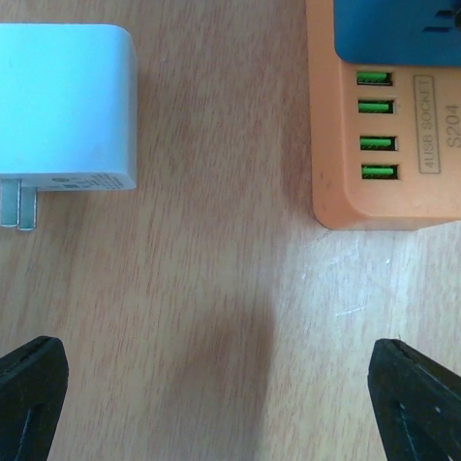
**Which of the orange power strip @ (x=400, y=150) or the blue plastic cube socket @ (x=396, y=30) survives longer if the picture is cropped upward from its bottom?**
the blue plastic cube socket

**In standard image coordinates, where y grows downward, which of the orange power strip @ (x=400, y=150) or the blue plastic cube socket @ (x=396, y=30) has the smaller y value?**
the blue plastic cube socket

